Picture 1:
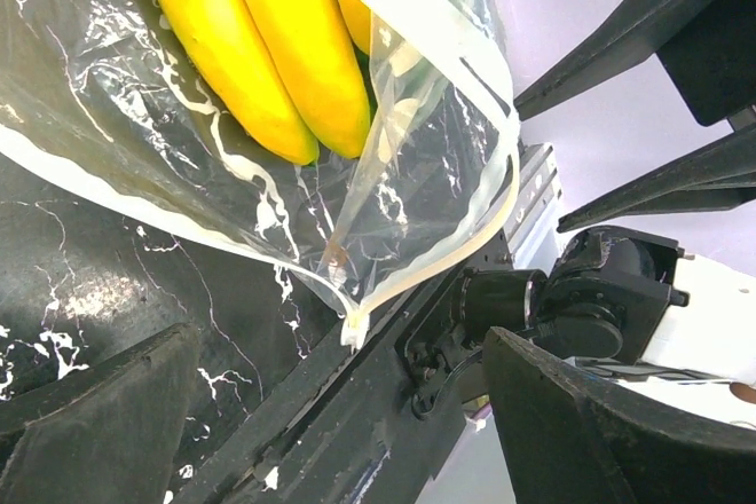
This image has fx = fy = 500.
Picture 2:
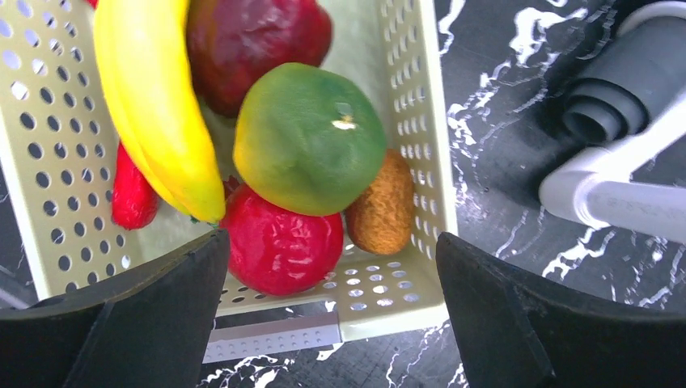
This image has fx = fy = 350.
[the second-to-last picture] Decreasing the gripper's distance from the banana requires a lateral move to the left.
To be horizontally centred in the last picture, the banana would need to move right.
